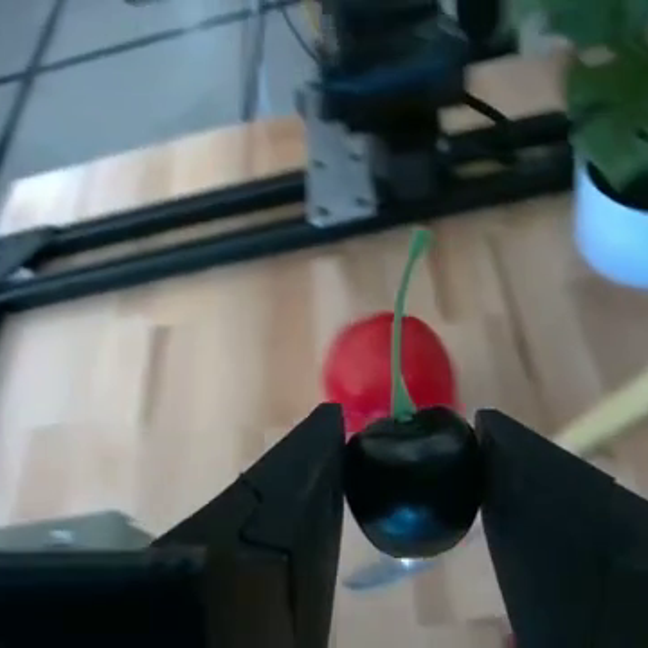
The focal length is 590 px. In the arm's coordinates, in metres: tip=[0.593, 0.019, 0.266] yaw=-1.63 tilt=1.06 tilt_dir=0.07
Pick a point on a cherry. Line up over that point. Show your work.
Cherry: at (409, 485)
Going straight down, the gripper lands at: (410, 430)
Offset right in the picture ~ 0.001 m
Offset up in the picture ~ -0.015 m
Picture right, in the arm's axes = (cos(yaw), sin(yaw)) = (cos(-1.63), sin(-1.63)) = (-0.059, -0.998)
Picture up, in the arm's axes = (-sin(yaw), cos(yaw)) = (0.998, -0.059)
Move = offset right * picture right + offset up * picture up = 0.001 * (-0.059, -0.998) + (-0.015) * (0.998, -0.059) = (-0.015, 0.000) m
Goal = tip + move = (0.593, 0.019) + (-0.015, 0.000) = (0.578, 0.019) m
Length of the move = sqrt((-0.015)**2 + 0.000**2) = 0.015 m
Lined up before the move (within 0.02 m)? 0.015 < 0.02, so yes
